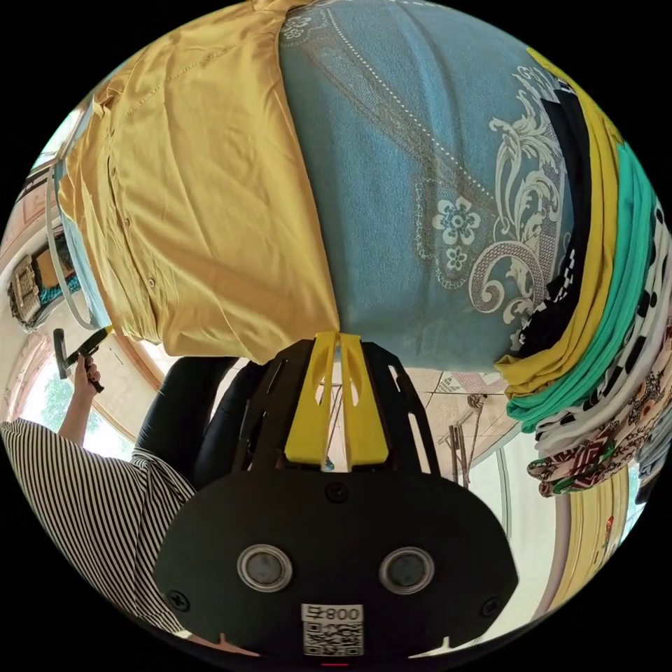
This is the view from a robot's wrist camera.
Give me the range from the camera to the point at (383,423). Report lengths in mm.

70mm.

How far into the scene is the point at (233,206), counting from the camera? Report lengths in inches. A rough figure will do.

5in.

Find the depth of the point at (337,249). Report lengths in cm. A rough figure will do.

14cm.

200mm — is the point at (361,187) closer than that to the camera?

Yep.

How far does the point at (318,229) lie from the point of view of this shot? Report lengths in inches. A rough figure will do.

5in.

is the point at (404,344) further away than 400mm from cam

Nope.

